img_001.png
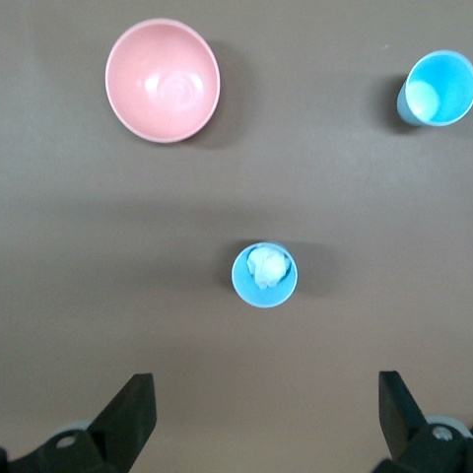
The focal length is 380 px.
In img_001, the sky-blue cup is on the right.
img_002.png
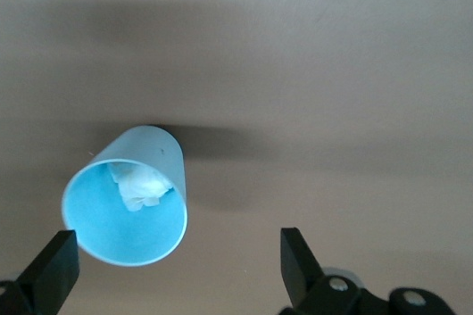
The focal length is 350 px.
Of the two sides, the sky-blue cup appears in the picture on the left.
